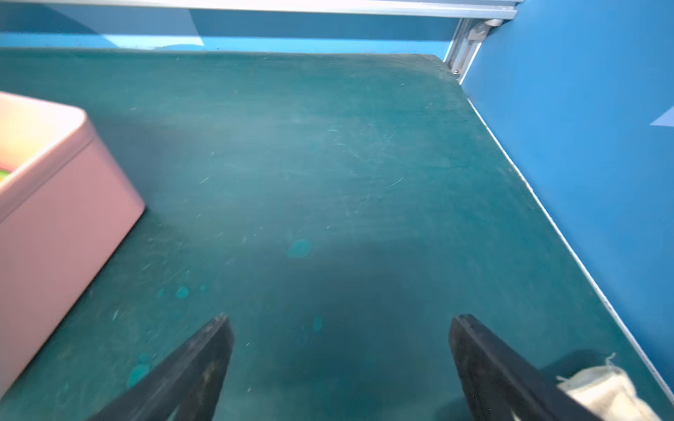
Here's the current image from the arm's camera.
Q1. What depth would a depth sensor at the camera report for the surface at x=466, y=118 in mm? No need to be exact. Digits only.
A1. 318

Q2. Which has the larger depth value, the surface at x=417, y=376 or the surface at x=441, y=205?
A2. surface at x=441, y=205

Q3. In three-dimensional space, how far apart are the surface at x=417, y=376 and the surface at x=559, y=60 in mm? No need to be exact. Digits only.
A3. 331

